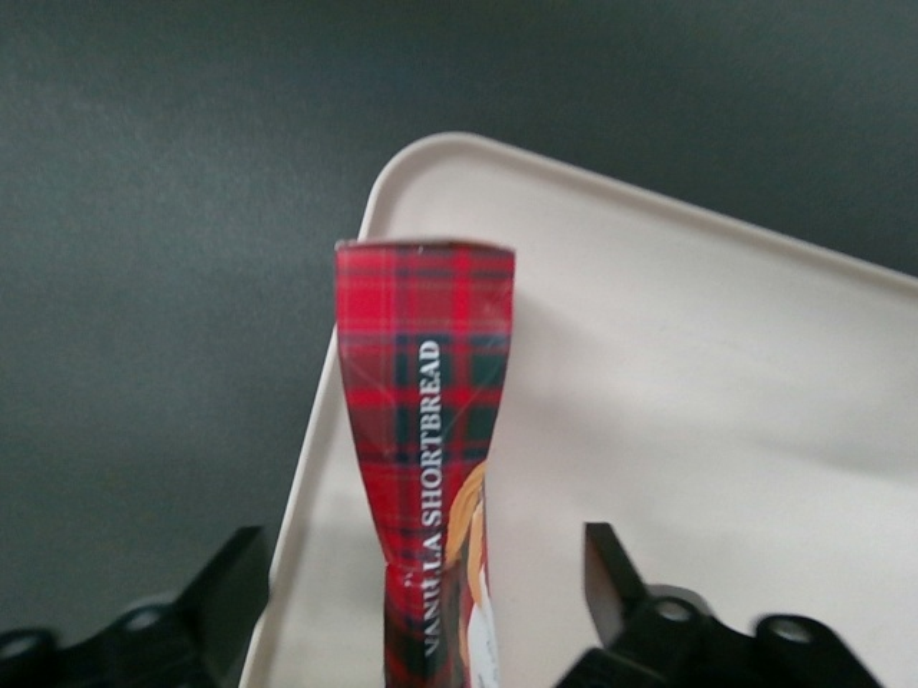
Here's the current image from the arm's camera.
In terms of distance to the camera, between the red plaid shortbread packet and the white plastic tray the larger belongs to the white plastic tray.
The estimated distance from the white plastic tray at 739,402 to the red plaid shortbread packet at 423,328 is seven inches.
